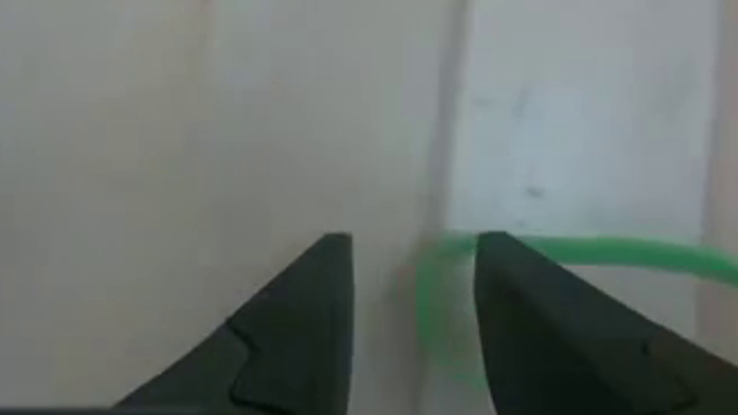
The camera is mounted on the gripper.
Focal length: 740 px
depth at the spot at [198, 139] (centimeters): 12.0
3D distance between the spot at [12, 62] and the spot at [1, 386] (centimeters): 5.2
the spot at [260, 189] camera range (centimeters): 12.1
3D dist the spot at [260, 189] to the spot at [398, 243] (centimeters): 2.4
the spot at [398, 243] range from camera (centimeters): 12.2
distance between the spot at [85, 280] and the spot at [198, 139] (centimeters): 2.9
the spot at [1, 386] distance from viewpoint (centimeters): 11.7
